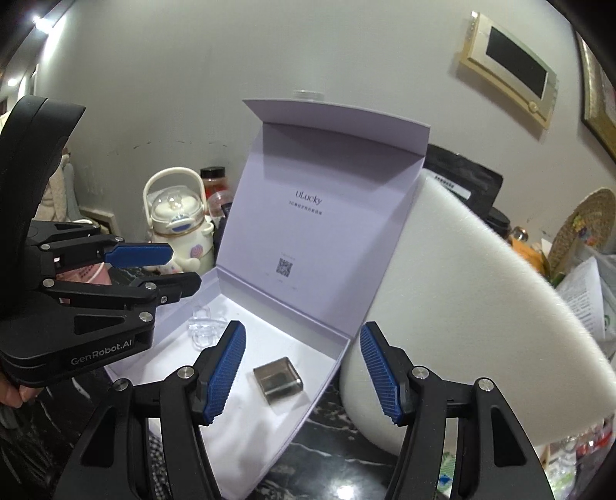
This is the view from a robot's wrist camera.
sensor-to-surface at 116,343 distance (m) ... 0.072
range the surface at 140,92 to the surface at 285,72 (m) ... 0.447
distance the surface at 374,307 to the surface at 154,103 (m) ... 0.698
